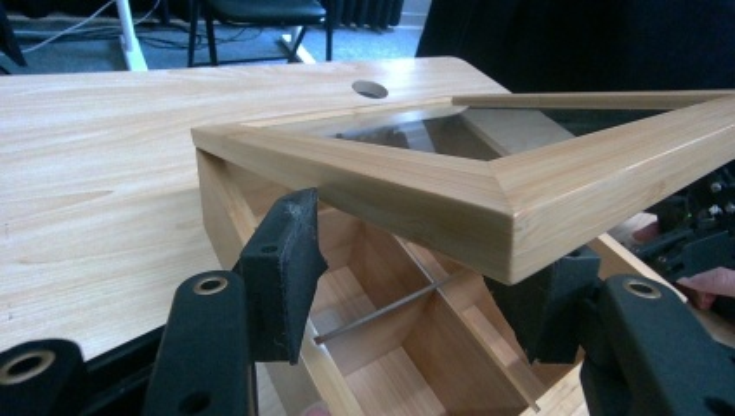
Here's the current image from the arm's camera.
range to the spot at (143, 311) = 9.0 inches
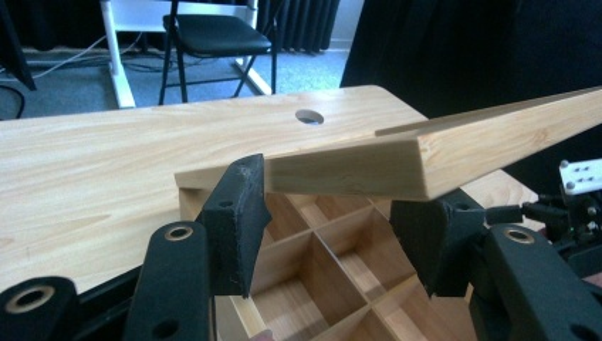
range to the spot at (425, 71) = 55.3 inches
